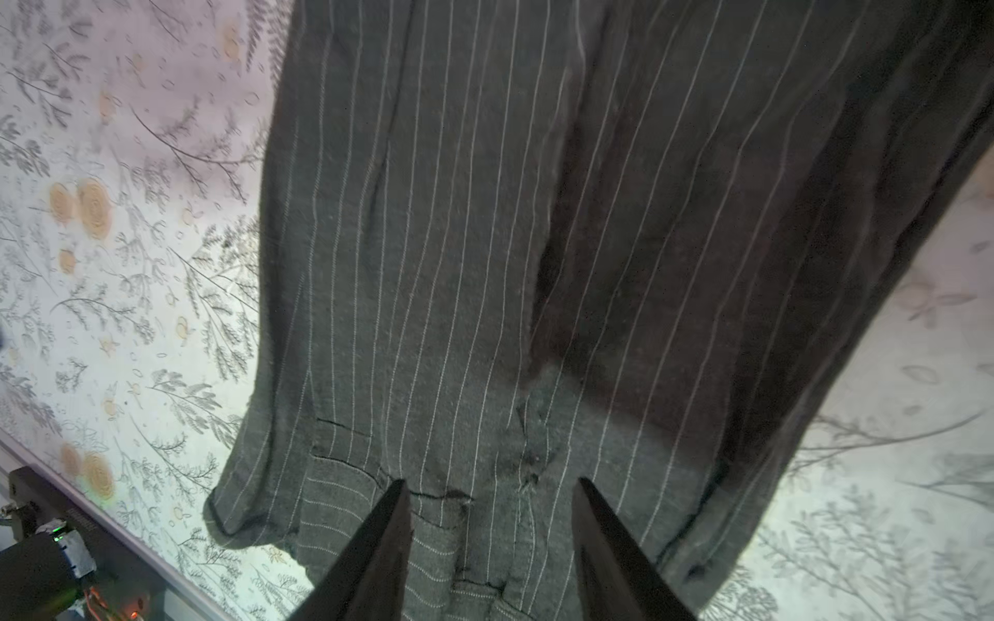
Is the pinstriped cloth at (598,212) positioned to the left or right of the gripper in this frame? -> right
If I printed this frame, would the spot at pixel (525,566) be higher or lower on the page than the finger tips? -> lower
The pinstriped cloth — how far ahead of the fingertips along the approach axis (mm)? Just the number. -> 63
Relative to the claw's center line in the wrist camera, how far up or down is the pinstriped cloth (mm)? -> up by 59
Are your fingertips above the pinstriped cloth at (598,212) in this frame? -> no
